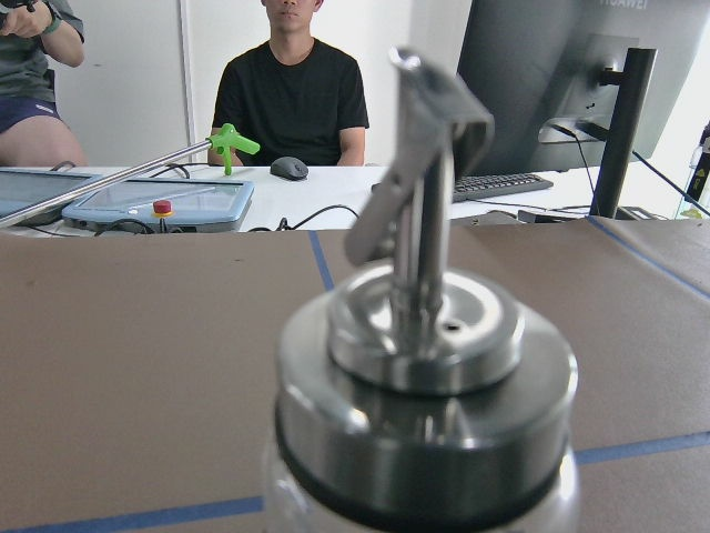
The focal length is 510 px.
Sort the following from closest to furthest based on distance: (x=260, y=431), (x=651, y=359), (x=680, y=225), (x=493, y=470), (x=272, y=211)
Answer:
(x=493, y=470)
(x=260, y=431)
(x=651, y=359)
(x=680, y=225)
(x=272, y=211)

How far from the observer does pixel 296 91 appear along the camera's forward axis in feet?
5.368

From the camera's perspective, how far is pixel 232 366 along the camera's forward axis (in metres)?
0.394

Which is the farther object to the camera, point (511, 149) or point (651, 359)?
point (511, 149)

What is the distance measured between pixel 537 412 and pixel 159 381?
0.983 feet

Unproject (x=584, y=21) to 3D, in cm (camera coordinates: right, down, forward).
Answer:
(33.1, -35.3, 74.3)

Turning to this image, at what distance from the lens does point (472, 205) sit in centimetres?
111.3

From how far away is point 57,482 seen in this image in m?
0.289

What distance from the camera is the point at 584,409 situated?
0.373 metres

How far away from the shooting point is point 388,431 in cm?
14.8

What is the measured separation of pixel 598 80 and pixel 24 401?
861 mm

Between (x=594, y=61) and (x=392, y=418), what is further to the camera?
(x=594, y=61)

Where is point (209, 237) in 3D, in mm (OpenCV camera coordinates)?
(-178, -34, 620)

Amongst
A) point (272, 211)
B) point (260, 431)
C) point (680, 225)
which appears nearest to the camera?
point (260, 431)

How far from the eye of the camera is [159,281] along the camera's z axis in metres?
0.512

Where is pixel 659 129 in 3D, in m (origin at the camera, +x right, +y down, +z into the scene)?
(0.564, -0.252, 0.953)

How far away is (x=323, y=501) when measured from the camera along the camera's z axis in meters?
0.164

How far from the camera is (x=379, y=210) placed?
6.63 inches

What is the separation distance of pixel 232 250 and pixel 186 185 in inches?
19.95

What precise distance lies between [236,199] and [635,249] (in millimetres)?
665

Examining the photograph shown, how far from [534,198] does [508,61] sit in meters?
0.522

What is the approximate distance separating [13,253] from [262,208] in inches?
20.21

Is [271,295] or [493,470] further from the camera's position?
[271,295]
